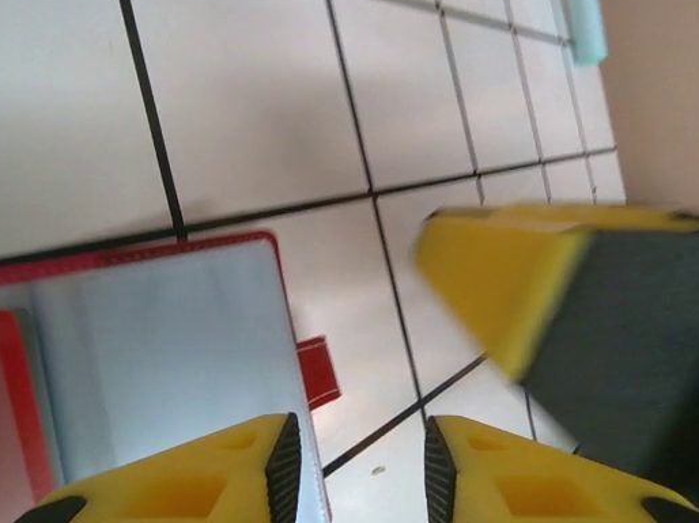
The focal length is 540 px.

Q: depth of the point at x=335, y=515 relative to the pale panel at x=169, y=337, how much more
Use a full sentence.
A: The point at x=335, y=515 is farther from the camera than the pale panel at x=169, y=337 by 5.3cm.
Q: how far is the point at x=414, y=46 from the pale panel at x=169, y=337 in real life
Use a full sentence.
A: The vector from the pale panel at x=169, y=337 to the point at x=414, y=46 has a length of 20.9cm.
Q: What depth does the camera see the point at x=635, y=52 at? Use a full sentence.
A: The point at x=635, y=52 appears at a camera distance of 53.2cm.
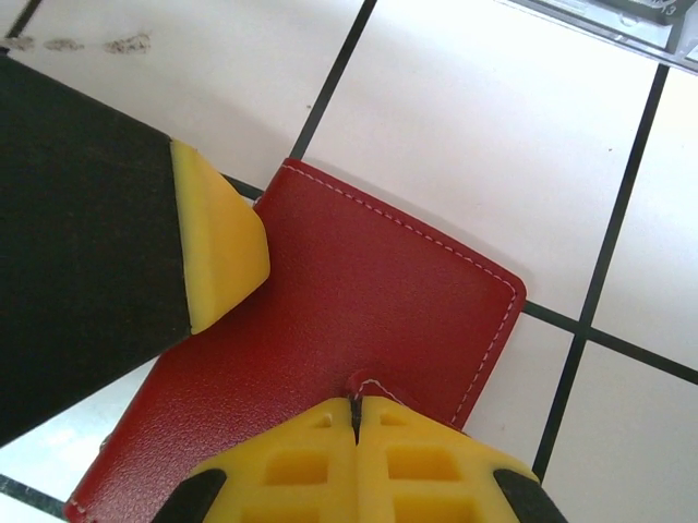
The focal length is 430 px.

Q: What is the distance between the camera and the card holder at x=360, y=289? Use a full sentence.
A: Relative to the camera, the card holder at x=360, y=289 sits at a depth of 11.7cm.
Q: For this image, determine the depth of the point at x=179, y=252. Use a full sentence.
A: By my estimate, the point at x=179, y=252 is 7.5cm from the camera.
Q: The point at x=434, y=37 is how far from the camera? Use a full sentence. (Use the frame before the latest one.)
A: The image puts the point at x=434, y=37 at a depth of 30.2cm.
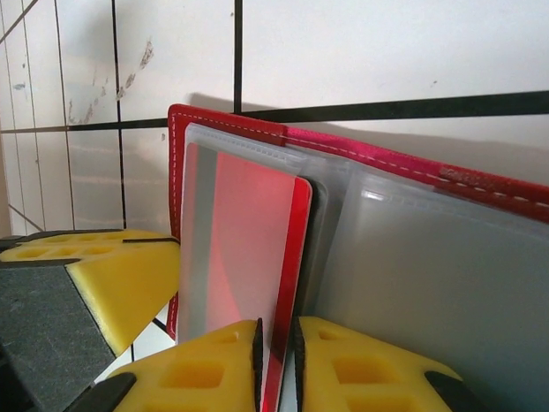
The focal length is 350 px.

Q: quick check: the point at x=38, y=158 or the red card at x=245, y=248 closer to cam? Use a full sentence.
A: Comparing the point at x=38, y=158 with the red card at x=245, y=248, the nearer to the camera is the red card at x=245, y=248.
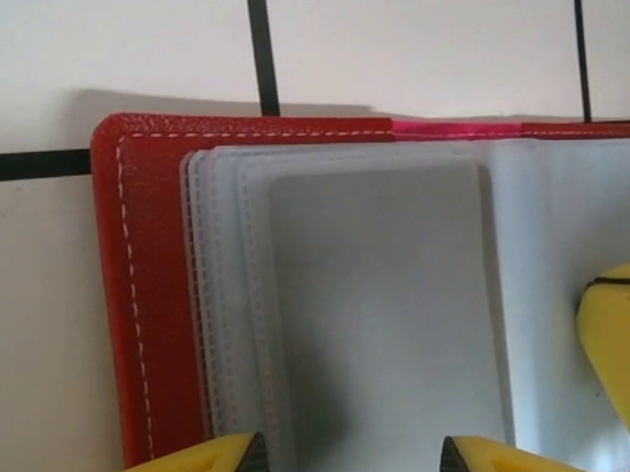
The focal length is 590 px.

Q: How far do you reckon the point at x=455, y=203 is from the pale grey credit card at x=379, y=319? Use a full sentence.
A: The pale grey credit card at x=379, y=319 lies at a distance from the point at x=455, y=203 of about 3.0cm.
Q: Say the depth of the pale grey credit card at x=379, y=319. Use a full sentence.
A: The distance between the lens and the pale grey credit card at x=379, y=319 is 10.9cm.
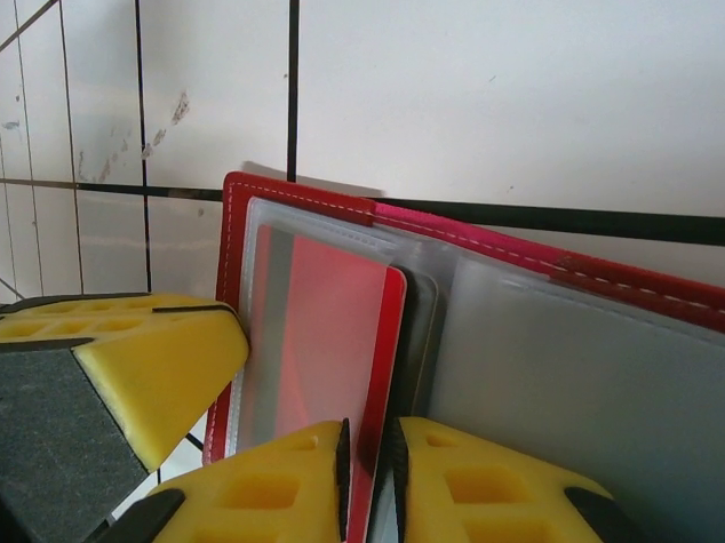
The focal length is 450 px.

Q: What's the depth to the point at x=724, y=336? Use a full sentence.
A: Relative to the camera, the point at x=724, y=336 sits at a depth of 6.0cm.
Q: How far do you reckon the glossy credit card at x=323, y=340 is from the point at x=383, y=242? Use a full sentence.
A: The glossy credit card at x=323, y=340 and the point at x=383, y=242 are 3.0cm apart.
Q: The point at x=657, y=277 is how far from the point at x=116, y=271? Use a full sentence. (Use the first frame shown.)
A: The point at x=116, y=271 and the point at x=657, y=277 are 13.1cm apart.
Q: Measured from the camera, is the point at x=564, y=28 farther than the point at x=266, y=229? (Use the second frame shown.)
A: Yes.
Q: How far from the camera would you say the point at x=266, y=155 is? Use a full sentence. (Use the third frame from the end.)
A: Relative to the camera, the point at x=266, y=155 sits at a depth of 9.4cm.
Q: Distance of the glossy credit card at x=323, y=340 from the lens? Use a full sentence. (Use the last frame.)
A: The camera depth at the glossy credit card at x=323, y=340 is 11.1cm.
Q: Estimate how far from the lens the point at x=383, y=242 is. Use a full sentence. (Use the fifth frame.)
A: The z-distance from the camera to the point at x=383, y=242 is 9.7cm.
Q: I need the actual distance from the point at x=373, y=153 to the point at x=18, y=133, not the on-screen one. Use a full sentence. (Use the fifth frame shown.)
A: The 3D distance between the point at x=373, y=153 and the point at x=18, y=133 comes to 35.6cm.
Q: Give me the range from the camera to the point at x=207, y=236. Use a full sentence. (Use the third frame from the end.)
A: Relative to the camera, the point at x=207, y=236 sits at a depth of 11.6cm.
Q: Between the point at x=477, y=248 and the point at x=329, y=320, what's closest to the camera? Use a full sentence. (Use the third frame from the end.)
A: When the point at x=477, y=248 and the point at x=329, y=320 are compared by distance to the camera, the closer is the point at x=477, y=248.
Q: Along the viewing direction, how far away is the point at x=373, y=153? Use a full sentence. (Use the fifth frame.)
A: The point at x=373, y=153 has a depth from the camera of 10.3cm.
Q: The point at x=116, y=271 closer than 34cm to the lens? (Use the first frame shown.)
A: Yes.
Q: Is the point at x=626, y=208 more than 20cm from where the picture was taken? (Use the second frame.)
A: No.
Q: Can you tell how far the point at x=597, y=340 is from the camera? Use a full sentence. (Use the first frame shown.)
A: Looking through the camera, the point at x=597, y=340 is about 10.7cm away.
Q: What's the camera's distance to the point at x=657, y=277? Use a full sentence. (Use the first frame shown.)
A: The camera is separated from the point at x=657, y=277 by 10.3cm.
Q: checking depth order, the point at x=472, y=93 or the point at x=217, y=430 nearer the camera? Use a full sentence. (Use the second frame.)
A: Checking the point at x=472, y=93 against the point at x=217, y=430, the one with less depth is the point at x=217, y=430.
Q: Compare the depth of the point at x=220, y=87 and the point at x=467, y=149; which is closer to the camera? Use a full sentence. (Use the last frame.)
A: Between the point at x=220, y=87 and the point at x=467, y=149, the lens is nearest to the point at x=467, y=149.
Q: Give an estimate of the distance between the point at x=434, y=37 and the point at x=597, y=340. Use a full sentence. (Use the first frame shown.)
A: The point at x=434, y=37 and the point at x=597, y=340 sit about 24.2cm from each other.
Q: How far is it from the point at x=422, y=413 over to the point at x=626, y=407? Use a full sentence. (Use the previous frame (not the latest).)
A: distance from the point at x=422, y=413 to the point at x=626, y=407 is roughly 5.3cm
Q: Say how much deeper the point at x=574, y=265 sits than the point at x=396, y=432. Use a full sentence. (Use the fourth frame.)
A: The extra depth of the point at x=574, y=265 over the point at x=396, y=432 is 3.3cm.
